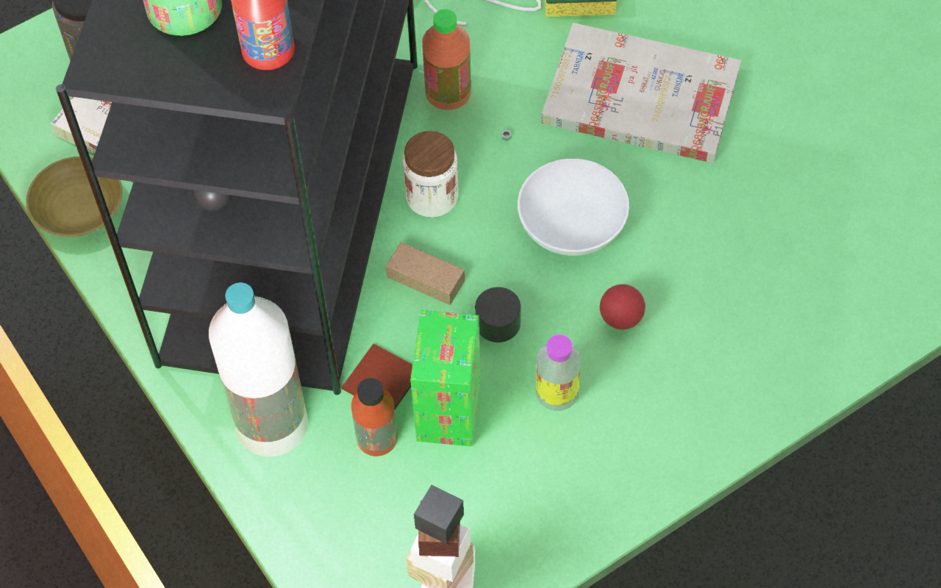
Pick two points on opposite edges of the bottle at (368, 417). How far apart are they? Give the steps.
Actual size ~ 4.9 cm
Edge pixels: (353, 419), (395, 414)
Apparent size = sqrt((395 - 353)**2 + (419 - 414)**2) = 42 px
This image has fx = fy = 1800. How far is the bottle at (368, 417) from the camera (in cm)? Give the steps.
Depth = focal length * actual size / apparent size = 1800 * 4.9 / 42 = 210.0 cm
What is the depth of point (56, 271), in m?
3.273
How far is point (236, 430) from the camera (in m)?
2.158
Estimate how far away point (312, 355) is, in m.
2.222
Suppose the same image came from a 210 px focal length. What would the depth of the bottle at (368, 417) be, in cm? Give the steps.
Depth = focal length * actual size / apparent size = 210 * 4.9 / 42 = 24.5 cm
